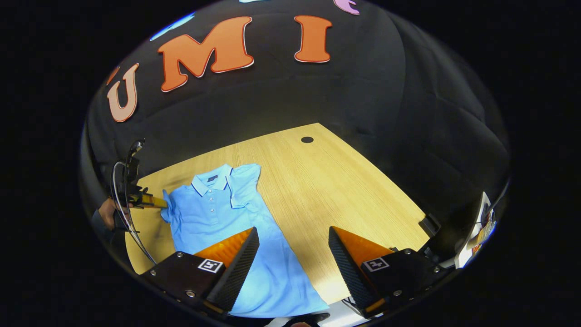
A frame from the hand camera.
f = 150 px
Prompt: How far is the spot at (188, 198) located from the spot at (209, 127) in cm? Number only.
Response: 33.3

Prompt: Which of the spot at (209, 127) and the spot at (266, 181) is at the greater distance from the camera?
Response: spot at (209, 127)

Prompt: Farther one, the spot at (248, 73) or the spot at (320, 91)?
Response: spot at (320, 91)

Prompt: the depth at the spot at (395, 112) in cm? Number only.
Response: 56.9

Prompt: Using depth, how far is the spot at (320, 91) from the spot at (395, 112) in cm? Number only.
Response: 42.3

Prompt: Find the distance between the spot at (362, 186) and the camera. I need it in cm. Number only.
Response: 36.9

